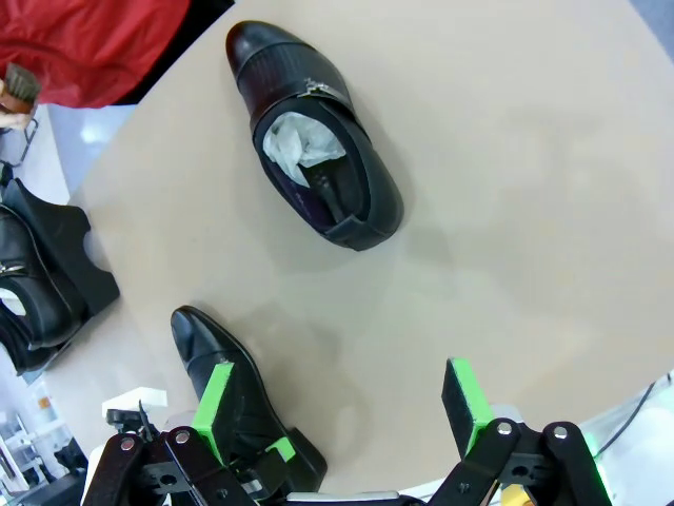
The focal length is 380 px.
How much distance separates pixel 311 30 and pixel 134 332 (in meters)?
0.474

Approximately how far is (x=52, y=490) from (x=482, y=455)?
3.259 m

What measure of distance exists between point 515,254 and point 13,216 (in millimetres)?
642

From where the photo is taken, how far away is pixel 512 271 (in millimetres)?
321

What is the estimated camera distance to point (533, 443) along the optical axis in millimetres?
86

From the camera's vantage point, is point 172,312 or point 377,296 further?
point 172,312

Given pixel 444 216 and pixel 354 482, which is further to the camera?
pixel 354 482

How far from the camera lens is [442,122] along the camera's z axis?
0.322 meters

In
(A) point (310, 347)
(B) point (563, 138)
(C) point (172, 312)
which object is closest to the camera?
(B) point (563, 138)

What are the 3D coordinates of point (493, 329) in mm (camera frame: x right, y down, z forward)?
(148, 64, 335)

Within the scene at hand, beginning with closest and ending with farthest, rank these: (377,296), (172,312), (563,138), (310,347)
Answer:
(563,138)
(377,296)
(310,347)
(172,312)

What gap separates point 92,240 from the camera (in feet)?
1.688

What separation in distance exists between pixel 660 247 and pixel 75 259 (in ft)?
2.307

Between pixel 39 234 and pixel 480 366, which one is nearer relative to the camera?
pixel 480 366

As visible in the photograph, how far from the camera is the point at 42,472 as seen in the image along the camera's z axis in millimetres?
2749

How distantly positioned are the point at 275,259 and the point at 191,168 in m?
0.156

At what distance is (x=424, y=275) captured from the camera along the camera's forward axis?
1.151 feet

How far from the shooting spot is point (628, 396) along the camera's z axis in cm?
29.0

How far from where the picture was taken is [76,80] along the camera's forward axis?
487 millimetres

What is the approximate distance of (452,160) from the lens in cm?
32.5

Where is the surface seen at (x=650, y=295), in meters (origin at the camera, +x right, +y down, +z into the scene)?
(0.296, 0.033, 0.272)

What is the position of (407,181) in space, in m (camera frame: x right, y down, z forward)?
(0.065, -0.073, 0.343)

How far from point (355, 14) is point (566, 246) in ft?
0.990
